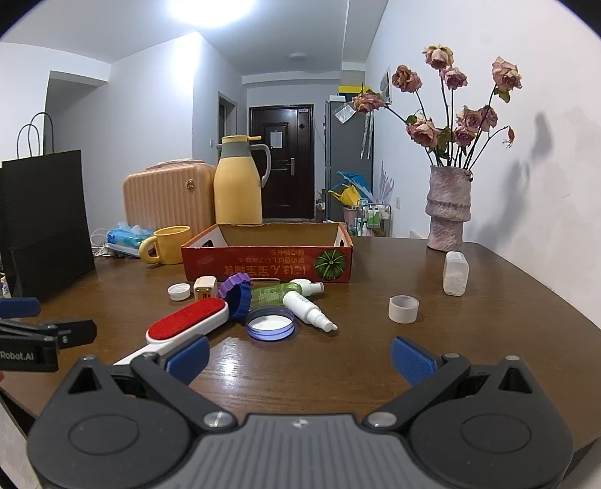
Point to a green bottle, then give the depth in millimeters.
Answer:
(276,292), 427 millimeters

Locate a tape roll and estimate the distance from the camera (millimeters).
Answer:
(404, 309), 376 millimeters

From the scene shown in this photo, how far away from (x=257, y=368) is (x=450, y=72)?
0.675 m

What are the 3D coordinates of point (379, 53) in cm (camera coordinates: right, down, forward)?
(79.6, -222.6, 212.6)

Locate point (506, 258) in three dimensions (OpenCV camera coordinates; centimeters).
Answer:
(61.9, -4.1, 68.0)

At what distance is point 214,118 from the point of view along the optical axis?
10.387ft

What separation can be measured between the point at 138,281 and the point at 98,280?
132mm

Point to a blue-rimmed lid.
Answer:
(271, 324)

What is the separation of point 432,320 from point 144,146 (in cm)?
344.0

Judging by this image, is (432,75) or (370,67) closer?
(432,75)

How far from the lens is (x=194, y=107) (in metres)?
2.566

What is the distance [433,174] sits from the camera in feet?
2.262

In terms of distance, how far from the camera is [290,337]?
36.0 centimetres

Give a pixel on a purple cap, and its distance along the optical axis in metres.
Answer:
[237, 290], 0.390 metres

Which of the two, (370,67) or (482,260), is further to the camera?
(370,67)

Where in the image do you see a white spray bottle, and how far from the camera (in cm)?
[308, 307], 38.4 cm

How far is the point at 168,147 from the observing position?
2.678 meters

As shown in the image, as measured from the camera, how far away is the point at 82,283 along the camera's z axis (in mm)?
522

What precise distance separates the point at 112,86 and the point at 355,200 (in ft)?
11.325

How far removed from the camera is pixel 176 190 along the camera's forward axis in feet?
2.401

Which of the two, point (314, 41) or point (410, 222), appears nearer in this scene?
point (410, 222)

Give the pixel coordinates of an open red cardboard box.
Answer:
(267, 260)

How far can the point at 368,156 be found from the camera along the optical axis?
303.9 cm
